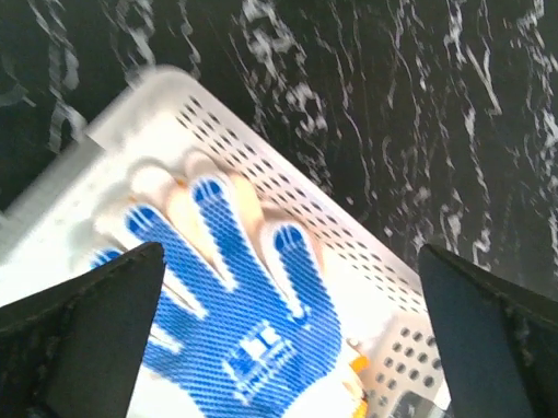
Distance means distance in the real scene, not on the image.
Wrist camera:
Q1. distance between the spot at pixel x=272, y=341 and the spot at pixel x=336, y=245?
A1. 9.1 centimetres.

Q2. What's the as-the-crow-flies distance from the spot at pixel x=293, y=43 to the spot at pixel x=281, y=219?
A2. 16.2 centimetres.

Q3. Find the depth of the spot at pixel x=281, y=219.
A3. 32.4 centimetres.

